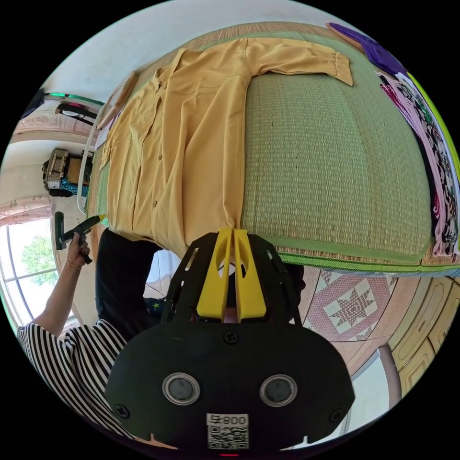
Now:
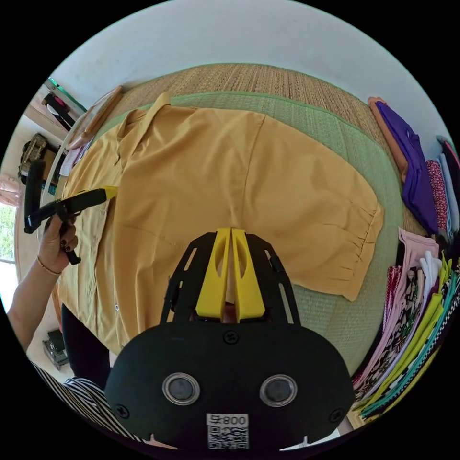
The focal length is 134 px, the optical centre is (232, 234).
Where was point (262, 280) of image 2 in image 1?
on the gripper
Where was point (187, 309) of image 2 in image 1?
on the gripper
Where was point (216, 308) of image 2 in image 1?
on the gripper
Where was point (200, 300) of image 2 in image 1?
on the gripper
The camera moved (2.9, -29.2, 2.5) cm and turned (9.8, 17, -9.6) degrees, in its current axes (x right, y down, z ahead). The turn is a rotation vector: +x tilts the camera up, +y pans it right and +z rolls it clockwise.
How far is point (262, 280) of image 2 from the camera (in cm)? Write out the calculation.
Same point in image 1: it moves with the camera, so can't triangulate
Depth: about 7.4 cm
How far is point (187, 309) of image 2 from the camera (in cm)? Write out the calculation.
Same point in image 1: it moves with the camera, so can't triangulate
Depth: about 5.9 cm
